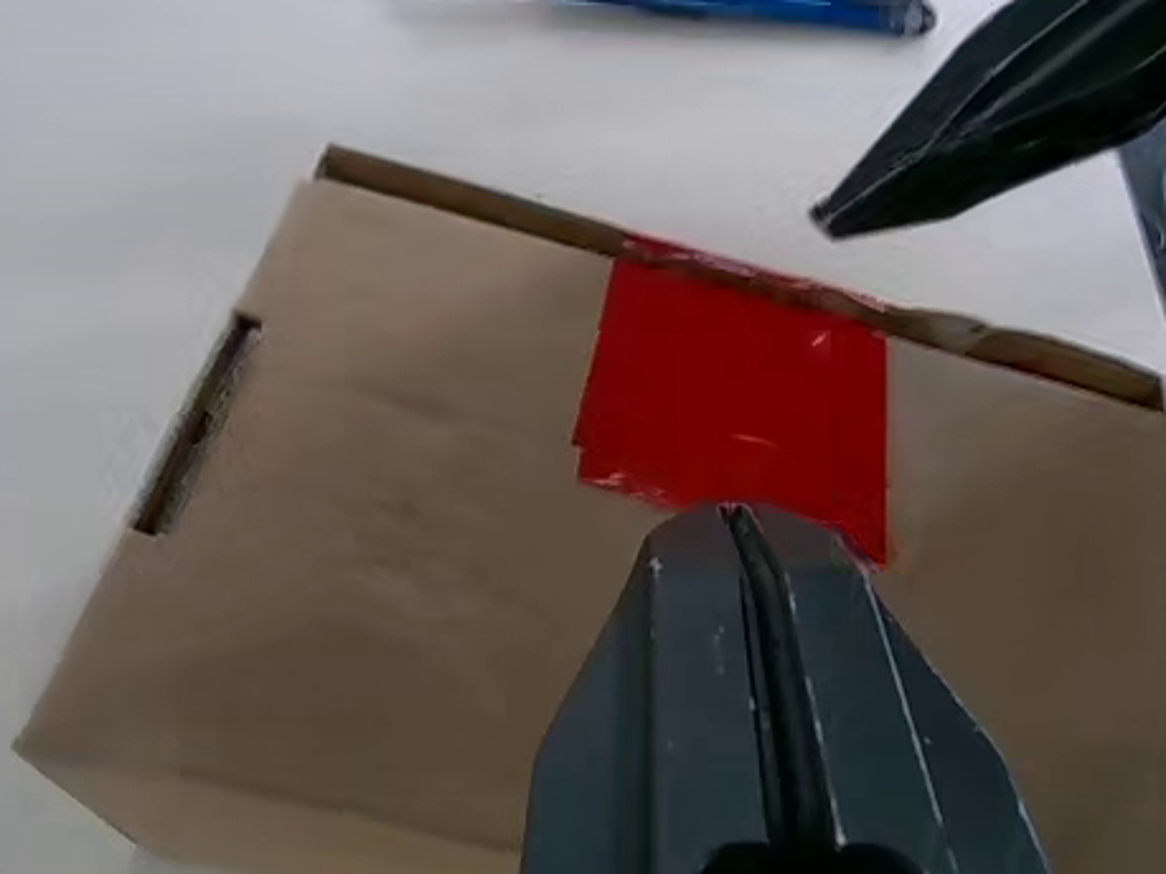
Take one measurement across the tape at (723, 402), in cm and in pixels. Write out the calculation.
Real size ≈ 4.1 cm
Endpoints: (590, 367), (885, 446)
Size in pixels = sqrt((885 - 590)^2 + (446 - 367)^2) = 305 px
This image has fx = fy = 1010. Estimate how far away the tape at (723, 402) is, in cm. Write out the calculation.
Depth = focal length * real size / size in pixels = 1010 * 4.1 / 305 = 13.6 cm
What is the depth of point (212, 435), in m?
0.118
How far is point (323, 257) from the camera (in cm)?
13.4
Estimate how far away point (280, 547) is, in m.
0.113
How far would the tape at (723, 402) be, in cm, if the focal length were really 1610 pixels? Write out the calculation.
Depth = focal length * real size / size in pixels = 1610 * 4.1 / 305 = 21.6 cm
